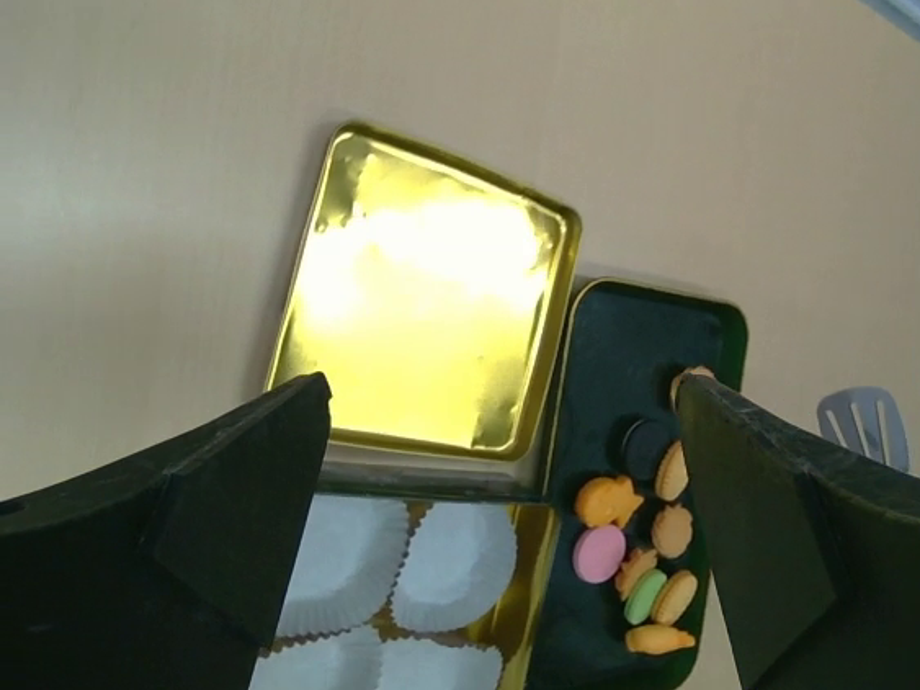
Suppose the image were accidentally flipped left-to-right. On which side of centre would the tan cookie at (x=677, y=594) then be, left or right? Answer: left
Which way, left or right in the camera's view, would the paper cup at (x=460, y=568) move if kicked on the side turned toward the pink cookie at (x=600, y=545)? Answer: left
